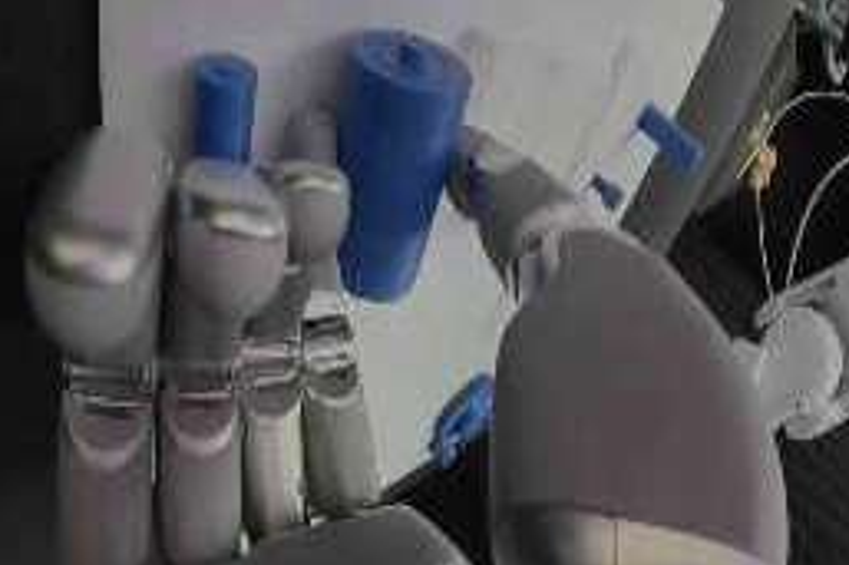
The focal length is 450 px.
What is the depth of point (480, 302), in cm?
25.3
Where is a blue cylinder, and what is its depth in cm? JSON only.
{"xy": [404, 100], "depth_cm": 9.9}
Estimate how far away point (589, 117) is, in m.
0.21
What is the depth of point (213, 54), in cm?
9.6
